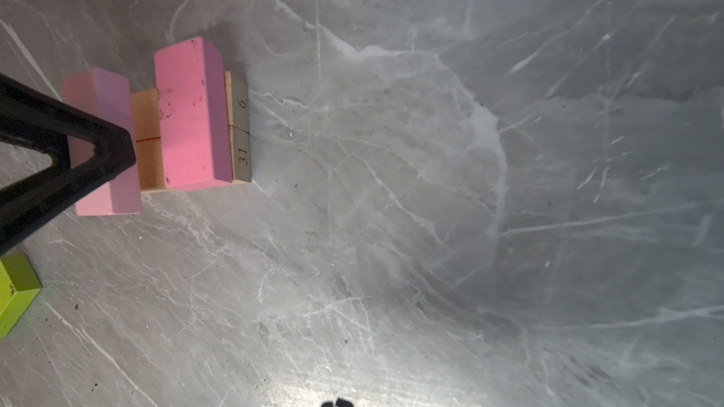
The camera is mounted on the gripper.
How wide must the gripper open to fit around the bright pink bar at [189, 65]? A rough figure will do. 3 cm.
